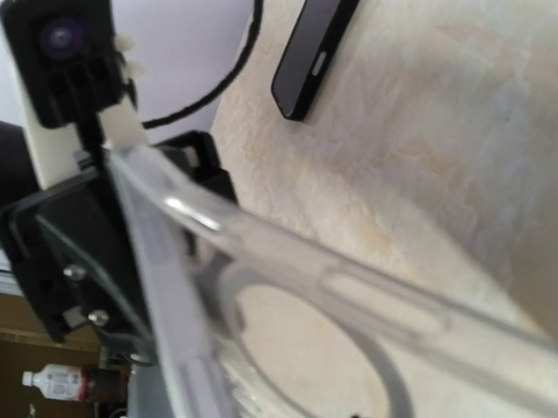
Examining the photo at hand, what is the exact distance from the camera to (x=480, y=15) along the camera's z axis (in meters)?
0.187

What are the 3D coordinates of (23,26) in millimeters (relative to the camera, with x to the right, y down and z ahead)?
(-80, -58, 124)

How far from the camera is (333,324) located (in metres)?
0.249

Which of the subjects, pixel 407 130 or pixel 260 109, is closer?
pixel 407 130

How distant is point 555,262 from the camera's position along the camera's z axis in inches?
5.36

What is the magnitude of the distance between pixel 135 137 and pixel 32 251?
0.207ft

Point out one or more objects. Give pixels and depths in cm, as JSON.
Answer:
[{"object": "phone", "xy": [312, 55], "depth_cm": 32.2}]

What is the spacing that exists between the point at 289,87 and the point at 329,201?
12.0 centimetres

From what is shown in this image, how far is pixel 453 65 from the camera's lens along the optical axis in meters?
0.200

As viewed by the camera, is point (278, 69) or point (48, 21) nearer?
point (48, 21)

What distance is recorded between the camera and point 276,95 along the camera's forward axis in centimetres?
38.2

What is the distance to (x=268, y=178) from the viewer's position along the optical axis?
0.392 metres

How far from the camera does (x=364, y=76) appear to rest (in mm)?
274

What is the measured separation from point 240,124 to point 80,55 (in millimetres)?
370

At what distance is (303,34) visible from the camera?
35.1 cm

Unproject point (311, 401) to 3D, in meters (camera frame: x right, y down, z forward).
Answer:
(0.023, 0.118, 0.258)

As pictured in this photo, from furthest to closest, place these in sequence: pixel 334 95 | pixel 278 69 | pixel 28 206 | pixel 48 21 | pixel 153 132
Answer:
pixel 153 132 → pixel 278 69 → pixel 334 95 → pixel 28 206 → pixel 48 21

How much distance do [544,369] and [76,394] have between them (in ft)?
3.099
